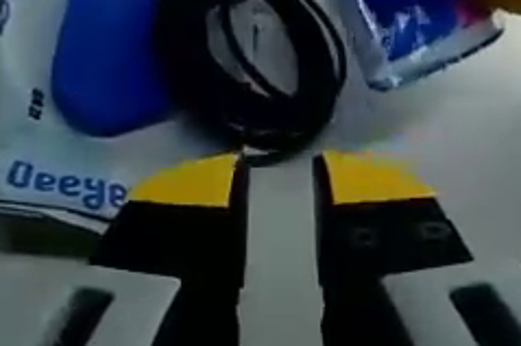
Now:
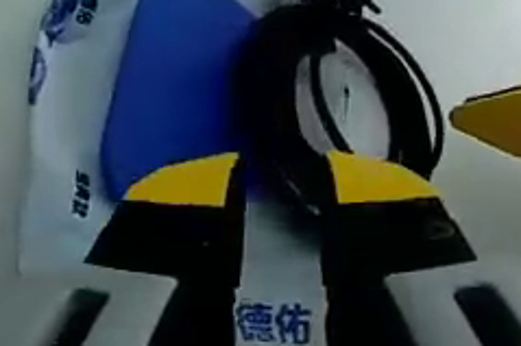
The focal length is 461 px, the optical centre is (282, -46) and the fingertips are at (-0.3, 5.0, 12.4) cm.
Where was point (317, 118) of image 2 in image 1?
[229, 51]
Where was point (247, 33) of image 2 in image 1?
out of view
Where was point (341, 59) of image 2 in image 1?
[251, 5]
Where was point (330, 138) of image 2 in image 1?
[241, 66]
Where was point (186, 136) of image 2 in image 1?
[120, 62]
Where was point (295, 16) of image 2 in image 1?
out of view
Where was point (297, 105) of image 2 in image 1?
[211, 38]
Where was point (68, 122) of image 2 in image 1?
[26, 52]
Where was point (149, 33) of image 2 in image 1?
out of view
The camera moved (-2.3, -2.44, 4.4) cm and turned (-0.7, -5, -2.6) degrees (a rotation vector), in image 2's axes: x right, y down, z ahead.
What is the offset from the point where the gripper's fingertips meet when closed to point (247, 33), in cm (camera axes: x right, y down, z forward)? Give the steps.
Match in image 1: out of view, so can't triangulate
Depth: about 19.8 cm
Right of the camera = (x - centre x) * depth / focal length = (247 - 282) * 19.8 / 461 = -1.5 cm
Down from the camera = (y - centre y) * depth / focal length = (33 - (-46)) * 19.8 / 461 = 3.4 cm
Offset = (right, down, depth) - fingertips = (-1.5, 3.4, 19.8) - (-0.3, 5.0, 12.4) = (-1.2, -1.6, 7.4) cm
If I closed now, would that point be between the fingertips? no
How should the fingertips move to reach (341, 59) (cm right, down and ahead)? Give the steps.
Match in image 1: (251, 5)
Lens distortion: small
With the camera's turn undone = (251, 5) rotated by (0.7, 5, 2.6) degrees = (289, -1)
Disparity in y = -1 - 59 = -60 px
Pixels from centre = -1 - (-46) = 45 px
Depth = (focal length * move down - pixels from centre * move ahead) / disparity = (461 * (-2.44) - 45 * 4.4) / (-60) = (-1124.84 - 198) / (-60) = -1322.84 / (-60) = 22.0 cm
Right of the camera = (x - centre x) * depth / focal length = (341 - 282) * 22.0 / 461 = 2.8 cm
Down from the camera = (y - centre y) * depth / focal length = (59 - (-46)) * 22.0 / 461 = 5.0 cm
Offset = (right, down, depth) - fingertips = (2.8, 5.0, 22.0) - (-0.3, 5.0, 12.4) = (3.1, 0.0, 9.6) cm
If I closed now, would that point be between the fingertips? no
